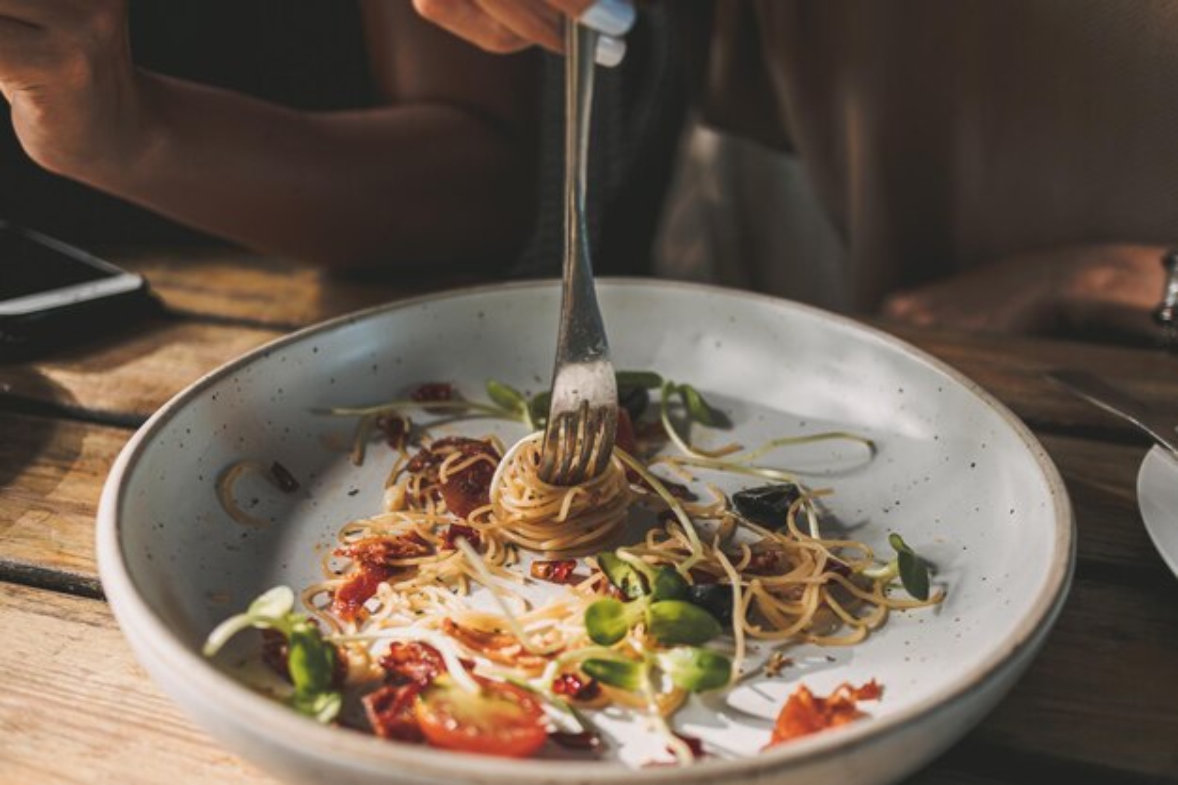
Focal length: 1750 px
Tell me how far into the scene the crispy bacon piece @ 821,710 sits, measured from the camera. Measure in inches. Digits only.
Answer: 16.0
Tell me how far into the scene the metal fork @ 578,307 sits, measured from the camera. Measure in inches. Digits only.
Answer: 19.0
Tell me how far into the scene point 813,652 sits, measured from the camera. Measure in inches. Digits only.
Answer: 17.1
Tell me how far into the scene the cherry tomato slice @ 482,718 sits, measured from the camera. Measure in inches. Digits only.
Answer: 15.6
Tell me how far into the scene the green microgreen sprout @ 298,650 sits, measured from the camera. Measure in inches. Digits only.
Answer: 16.0
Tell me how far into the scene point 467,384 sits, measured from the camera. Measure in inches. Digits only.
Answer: 22.6
